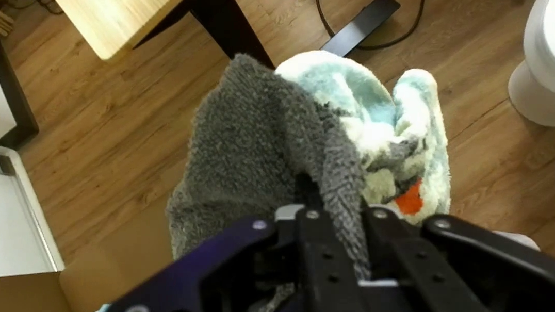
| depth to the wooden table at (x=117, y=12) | 60.4 cm |
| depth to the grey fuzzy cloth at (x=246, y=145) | 15.5 cm |
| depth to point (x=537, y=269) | 10.2 cm |
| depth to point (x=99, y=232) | 146.9 cm |
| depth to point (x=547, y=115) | 106.9 cm |
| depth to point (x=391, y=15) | 127.9 cm |
